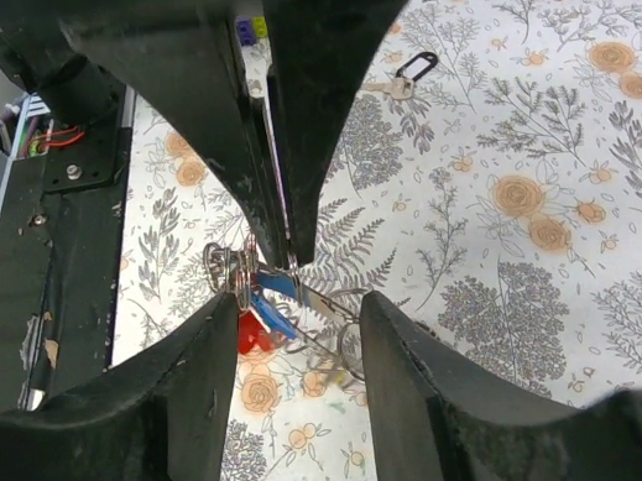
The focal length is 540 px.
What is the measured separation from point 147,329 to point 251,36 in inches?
12.28

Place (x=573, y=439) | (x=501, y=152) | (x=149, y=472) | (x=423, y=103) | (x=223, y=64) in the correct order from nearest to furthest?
(x=573, y=439), (x=149, y=472), (x=223, y=64), (x=501, y=152), (x=423, y=103)

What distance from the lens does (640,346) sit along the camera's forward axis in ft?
1.214

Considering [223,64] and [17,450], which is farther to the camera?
[223,64]

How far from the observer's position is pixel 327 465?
0.355m

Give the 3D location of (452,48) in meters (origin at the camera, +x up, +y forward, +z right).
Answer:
(0.189, 0.528, 0.128)

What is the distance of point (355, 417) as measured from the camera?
1.207 feet

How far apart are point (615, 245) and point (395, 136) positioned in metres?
0.197

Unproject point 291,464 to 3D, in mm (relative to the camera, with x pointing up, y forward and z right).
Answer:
(-150, 357, -20)

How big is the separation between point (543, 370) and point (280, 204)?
288mm

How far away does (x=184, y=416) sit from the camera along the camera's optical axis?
0.085 m

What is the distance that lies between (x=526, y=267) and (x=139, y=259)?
0.312 m

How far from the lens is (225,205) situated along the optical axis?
467mm

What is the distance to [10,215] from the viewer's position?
1.595 ft

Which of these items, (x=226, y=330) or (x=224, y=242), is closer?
(x=226, y=330)

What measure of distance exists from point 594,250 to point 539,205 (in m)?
0.052

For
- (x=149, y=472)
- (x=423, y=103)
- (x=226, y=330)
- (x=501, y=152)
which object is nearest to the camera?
(x=149, y=472)

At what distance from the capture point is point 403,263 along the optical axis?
421 mm

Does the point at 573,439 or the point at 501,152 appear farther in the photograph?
the point at 501,152

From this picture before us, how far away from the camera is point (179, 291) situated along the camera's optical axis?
43.1 centimetres

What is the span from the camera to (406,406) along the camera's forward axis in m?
0.086

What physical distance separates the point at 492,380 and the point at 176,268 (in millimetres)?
384

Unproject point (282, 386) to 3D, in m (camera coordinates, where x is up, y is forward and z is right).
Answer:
(-0.105, 0.384, -0.028)
